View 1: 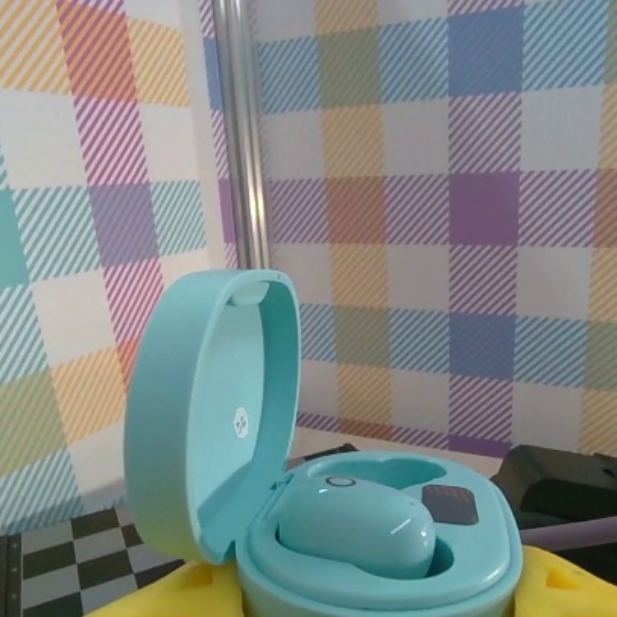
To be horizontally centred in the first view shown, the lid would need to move right.
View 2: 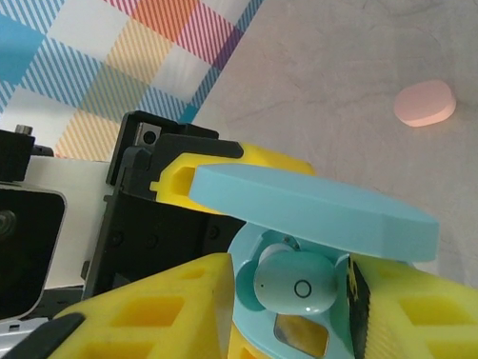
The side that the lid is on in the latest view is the right.
